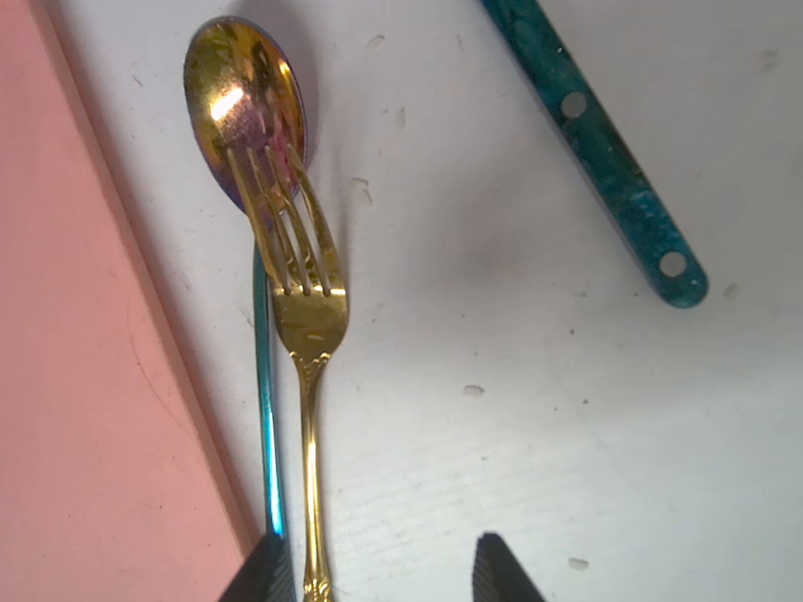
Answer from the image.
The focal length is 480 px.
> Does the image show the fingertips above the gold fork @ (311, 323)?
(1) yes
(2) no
(2)
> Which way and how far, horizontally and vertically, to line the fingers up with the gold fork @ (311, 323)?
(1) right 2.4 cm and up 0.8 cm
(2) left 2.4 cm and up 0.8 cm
(2)
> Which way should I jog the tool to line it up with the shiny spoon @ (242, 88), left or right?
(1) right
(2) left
(2)
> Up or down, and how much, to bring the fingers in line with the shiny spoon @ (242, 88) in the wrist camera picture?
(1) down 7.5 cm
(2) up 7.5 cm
(2)
